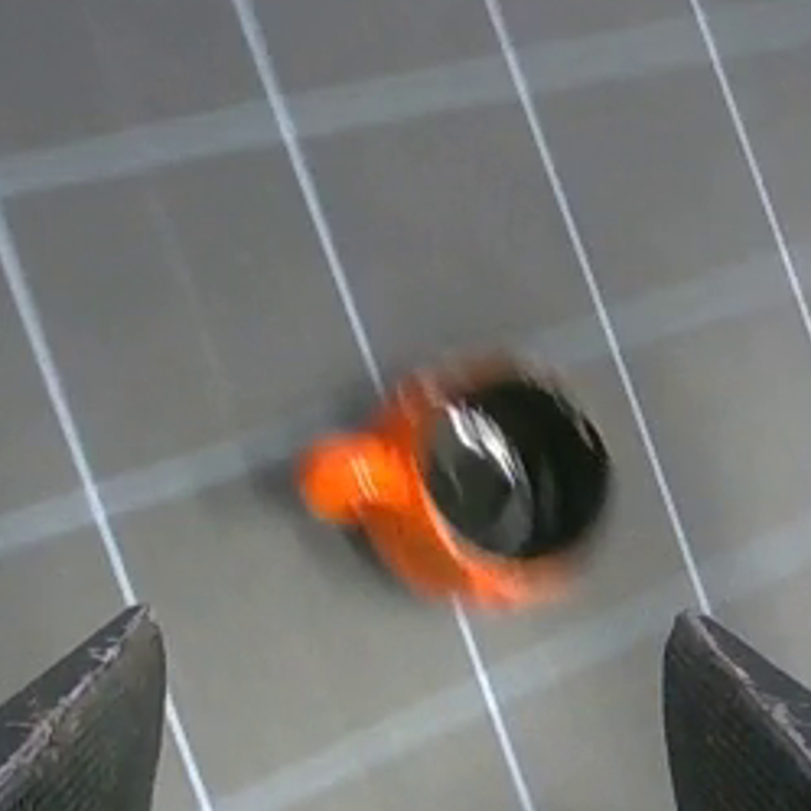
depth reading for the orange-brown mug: 44.8 centimetres
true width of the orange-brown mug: 8.1 centimetres
